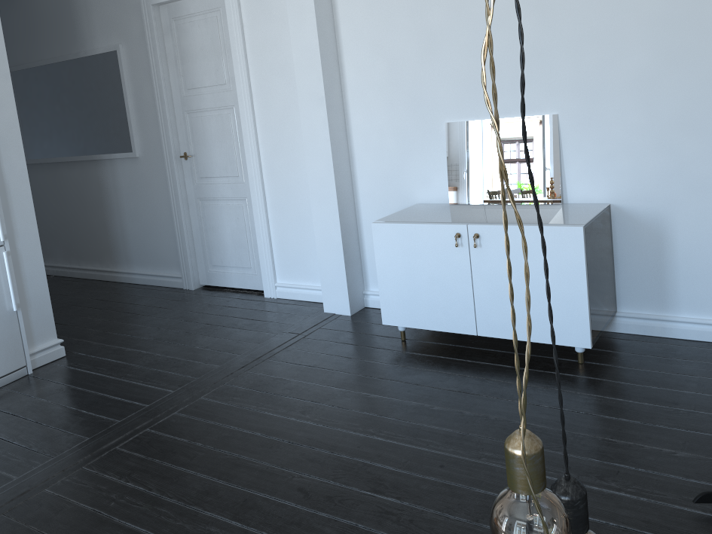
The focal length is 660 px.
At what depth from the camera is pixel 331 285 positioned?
458cm

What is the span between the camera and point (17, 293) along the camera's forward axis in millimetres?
4089

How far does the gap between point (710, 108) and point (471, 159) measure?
131 cm

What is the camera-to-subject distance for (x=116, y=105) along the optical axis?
562 cm

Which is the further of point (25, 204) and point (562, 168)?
point (25, 204)

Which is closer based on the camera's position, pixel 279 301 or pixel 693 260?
pixel 693 260

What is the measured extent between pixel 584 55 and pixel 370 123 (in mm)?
1431

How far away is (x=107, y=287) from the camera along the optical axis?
6.10 metres

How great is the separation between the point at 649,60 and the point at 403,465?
2308 mm

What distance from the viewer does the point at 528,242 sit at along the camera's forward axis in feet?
10.9

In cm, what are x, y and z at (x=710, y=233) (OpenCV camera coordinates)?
(180, -17, 335)

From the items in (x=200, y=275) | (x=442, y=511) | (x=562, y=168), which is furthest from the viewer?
(x=200, y=275)

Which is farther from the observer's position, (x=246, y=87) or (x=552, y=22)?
(x=246, y=87)

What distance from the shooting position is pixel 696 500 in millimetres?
2256

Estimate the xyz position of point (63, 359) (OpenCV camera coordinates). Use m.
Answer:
(-1.88, 0.58, 4.39)

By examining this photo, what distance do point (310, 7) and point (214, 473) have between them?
277cm

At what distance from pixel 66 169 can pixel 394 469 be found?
16.1ft

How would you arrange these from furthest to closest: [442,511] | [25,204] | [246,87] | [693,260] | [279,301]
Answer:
1. [279,301]
2. [246,87]
3. [25,204]
4. [693,260]
5. [442,511]

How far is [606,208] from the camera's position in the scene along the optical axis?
5484 mm

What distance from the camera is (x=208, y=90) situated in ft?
16.7

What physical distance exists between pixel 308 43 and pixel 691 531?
10.8 feet

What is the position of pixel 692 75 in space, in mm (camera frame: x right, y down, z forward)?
(1672, -945, 3180)

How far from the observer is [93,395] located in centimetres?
378
